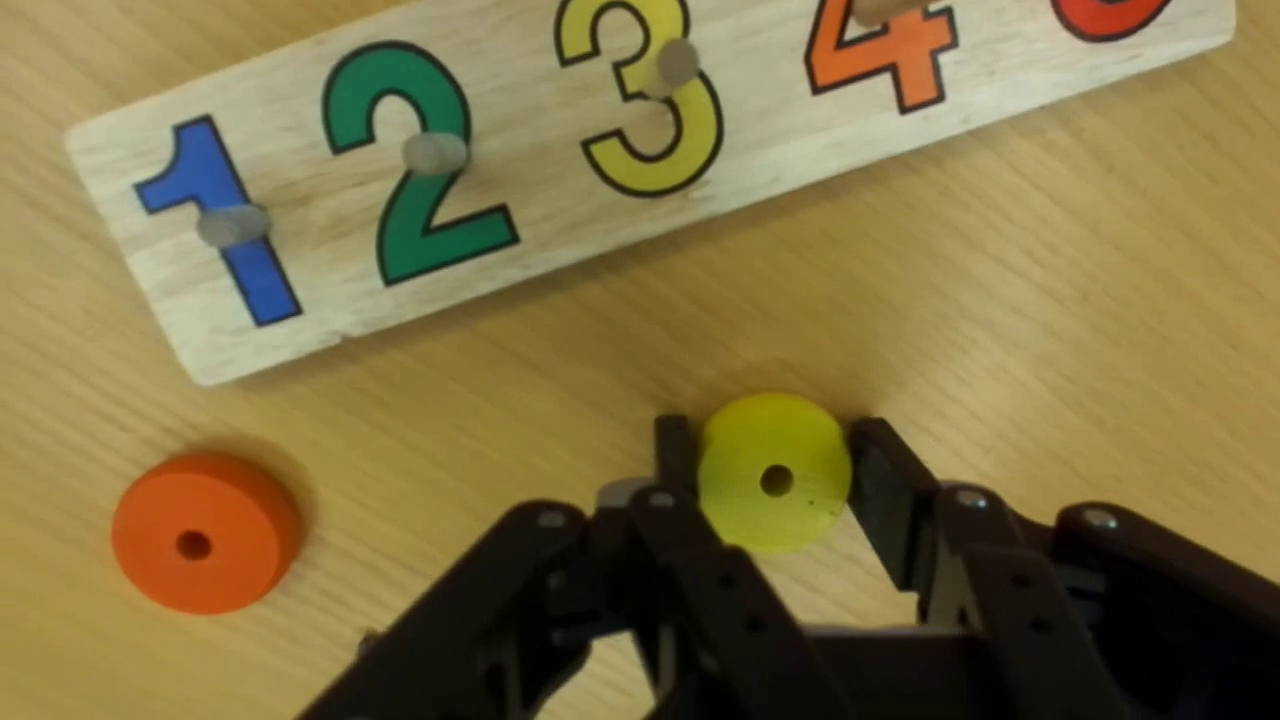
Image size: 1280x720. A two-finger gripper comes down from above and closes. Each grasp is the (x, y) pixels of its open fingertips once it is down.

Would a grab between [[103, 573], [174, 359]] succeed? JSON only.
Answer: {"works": false, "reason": "slips"}

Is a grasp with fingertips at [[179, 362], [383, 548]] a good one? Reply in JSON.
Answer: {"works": false, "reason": "slips"}

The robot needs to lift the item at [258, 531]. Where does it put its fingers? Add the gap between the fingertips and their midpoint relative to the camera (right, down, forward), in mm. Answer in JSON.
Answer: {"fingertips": [[106, 436], [317, 607]], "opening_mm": 59, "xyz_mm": [-97, 37, 167]}

